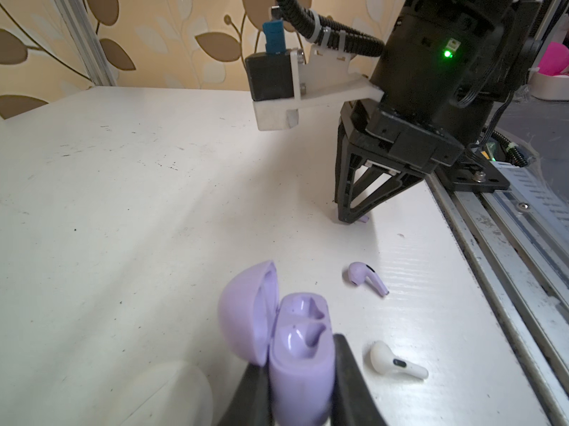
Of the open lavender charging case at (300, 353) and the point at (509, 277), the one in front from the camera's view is the open lavender charging case at (300, 353).
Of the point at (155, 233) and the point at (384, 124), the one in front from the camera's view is the point at (384, 124).
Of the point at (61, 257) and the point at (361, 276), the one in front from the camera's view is the point at (361, 276).
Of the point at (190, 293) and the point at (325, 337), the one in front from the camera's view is the point at (325, 337).
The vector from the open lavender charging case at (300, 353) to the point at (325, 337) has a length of 0.9 centimeters.
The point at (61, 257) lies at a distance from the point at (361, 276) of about 24.6 centimeters.
